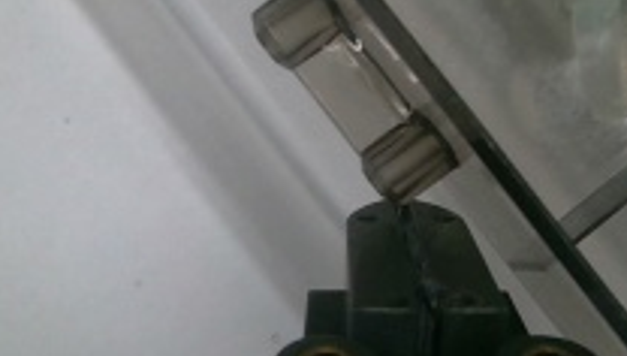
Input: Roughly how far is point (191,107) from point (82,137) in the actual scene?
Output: Approximately 2.3 centimetres.
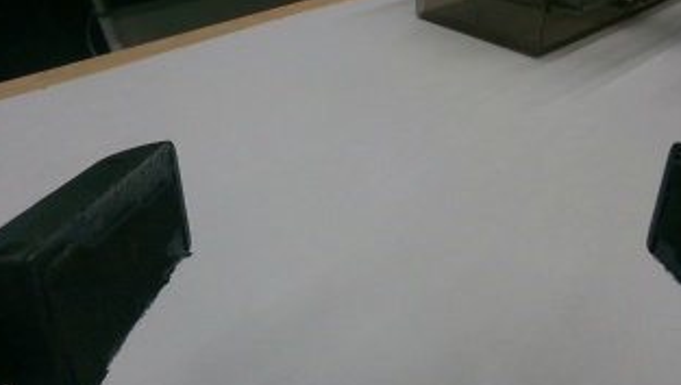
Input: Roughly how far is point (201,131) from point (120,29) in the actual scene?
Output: Approximately 21.6 centimetres.
